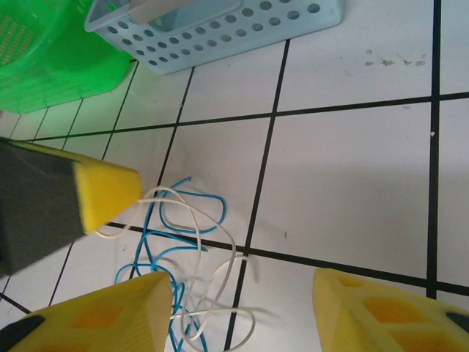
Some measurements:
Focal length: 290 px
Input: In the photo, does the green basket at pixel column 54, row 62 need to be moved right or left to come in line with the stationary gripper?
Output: right
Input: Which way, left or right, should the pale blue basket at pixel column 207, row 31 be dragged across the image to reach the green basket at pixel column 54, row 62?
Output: left
